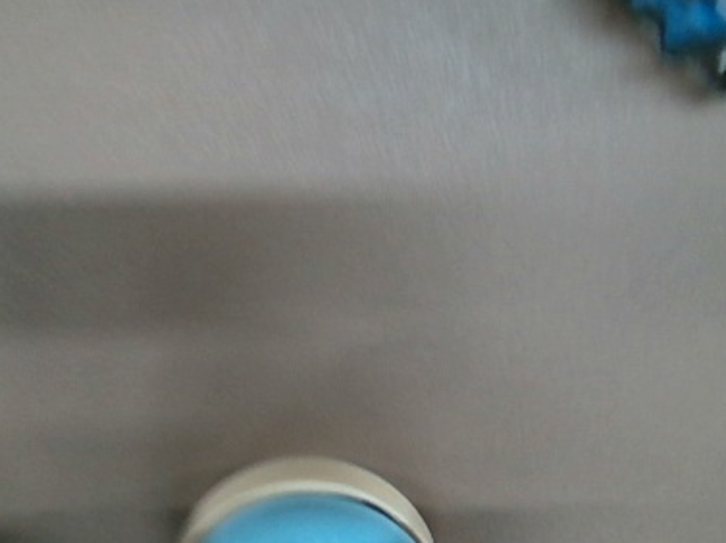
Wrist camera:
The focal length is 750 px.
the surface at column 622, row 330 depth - 6.8in
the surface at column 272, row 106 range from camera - 6.2in
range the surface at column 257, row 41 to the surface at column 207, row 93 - 0.6in
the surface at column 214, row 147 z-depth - 6.2in
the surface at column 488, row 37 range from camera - 6.3in
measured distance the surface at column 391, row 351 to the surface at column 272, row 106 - 2.3in
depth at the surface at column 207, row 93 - 6.1in
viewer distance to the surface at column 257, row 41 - 6.1in
